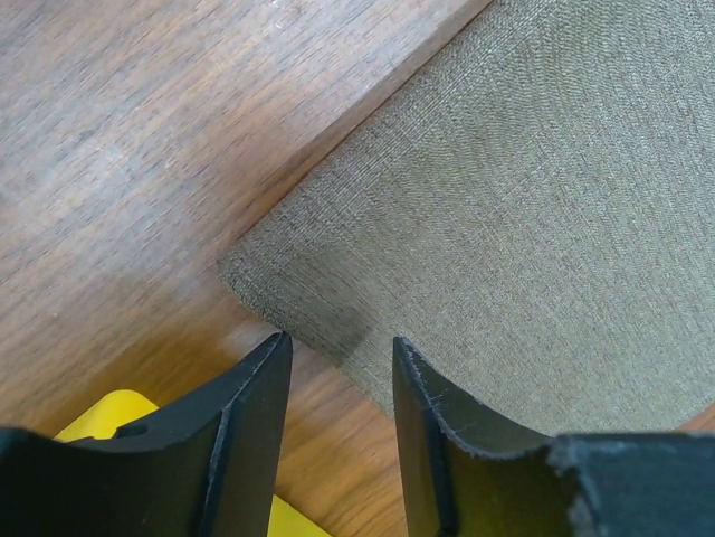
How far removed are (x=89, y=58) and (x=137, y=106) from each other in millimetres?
17

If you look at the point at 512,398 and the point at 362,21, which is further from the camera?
the point at 512,398

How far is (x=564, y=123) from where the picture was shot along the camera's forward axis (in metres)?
0.163

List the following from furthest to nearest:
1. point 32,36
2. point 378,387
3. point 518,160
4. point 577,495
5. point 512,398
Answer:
point 512,398 > point 378,387 > point 518,160 > point 32,36 > point 577,495

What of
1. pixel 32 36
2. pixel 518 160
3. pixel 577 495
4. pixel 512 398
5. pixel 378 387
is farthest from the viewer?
pixel 512 398

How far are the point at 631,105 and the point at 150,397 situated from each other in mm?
217

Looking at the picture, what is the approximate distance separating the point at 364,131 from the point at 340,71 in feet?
0.067

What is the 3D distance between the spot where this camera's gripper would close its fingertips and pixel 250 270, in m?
0.042

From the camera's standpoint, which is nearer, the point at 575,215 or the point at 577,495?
the point at 577,495

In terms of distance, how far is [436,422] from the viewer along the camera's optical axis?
0.077 meters

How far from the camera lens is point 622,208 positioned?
0.183m

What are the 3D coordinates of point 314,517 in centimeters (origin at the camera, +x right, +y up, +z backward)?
(-2.4, -11.7, -20.6)

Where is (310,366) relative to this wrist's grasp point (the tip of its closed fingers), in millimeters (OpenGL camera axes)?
(-14, -14, -28)

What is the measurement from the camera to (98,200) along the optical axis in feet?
0.452

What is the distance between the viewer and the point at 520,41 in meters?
0.149

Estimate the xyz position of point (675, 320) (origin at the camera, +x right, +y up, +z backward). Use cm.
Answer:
(15.4, -2.4, -21.3)

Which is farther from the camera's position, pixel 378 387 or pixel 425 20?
pixel 378 387

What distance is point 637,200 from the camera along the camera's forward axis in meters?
0.183

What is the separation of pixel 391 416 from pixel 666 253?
146 mm

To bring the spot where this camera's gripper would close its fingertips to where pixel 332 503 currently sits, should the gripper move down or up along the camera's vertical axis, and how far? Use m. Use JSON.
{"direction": "down", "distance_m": 0.085}

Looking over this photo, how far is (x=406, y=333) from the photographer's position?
0.595ft

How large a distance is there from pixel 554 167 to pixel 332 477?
164 millimetres

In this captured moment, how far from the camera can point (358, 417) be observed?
191mm

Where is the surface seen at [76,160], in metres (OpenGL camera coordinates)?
(-0.089, 0.034, -0.133)

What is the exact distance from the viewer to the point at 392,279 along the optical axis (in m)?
0.171

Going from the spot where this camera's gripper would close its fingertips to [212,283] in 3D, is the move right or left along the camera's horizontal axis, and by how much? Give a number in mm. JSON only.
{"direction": "left", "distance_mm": 46}

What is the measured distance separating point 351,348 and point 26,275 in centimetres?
11.5
